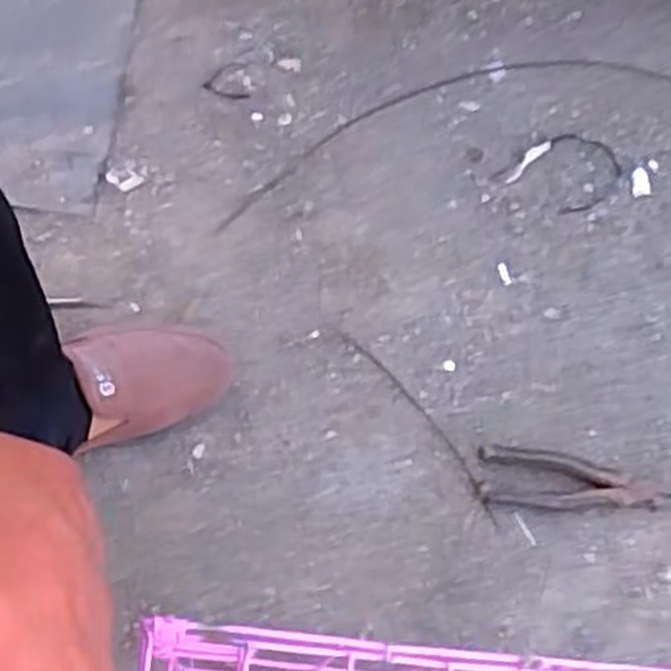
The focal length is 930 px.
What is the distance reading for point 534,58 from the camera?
3.114 ft

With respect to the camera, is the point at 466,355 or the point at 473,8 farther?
the point at 473,8

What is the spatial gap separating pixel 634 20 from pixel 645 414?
39.3cm

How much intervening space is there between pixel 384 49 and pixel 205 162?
209mm

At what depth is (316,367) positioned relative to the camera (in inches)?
31.94

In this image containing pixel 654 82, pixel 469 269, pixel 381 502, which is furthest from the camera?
pixel 654 82

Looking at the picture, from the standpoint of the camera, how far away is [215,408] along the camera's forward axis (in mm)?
783

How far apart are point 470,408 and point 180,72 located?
0.442m

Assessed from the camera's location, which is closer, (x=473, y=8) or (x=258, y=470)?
(x=258, y=470)

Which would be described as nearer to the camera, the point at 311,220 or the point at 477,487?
the point at 477,487

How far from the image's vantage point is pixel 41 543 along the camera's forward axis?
0.217 meters

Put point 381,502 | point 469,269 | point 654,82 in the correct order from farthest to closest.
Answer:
point 654,82 → point 469,269 → point 381,502

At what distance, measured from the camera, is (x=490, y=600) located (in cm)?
72.7

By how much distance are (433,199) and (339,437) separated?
24.3 cm

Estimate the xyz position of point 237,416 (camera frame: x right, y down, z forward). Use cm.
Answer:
(-8.4, 7.0, 78.5)

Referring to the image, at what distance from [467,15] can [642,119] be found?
19.4cm

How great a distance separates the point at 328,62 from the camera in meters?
0.937

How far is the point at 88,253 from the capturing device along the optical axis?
2.786 ft

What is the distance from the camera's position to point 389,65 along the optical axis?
0.951 metres

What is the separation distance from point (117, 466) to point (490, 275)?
1.196 ft

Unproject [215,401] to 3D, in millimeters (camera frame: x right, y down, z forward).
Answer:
(-101, 56, 770)

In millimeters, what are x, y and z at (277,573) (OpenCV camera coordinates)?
(-47, 191, 729)

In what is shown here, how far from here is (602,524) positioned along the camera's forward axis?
764 millimetres
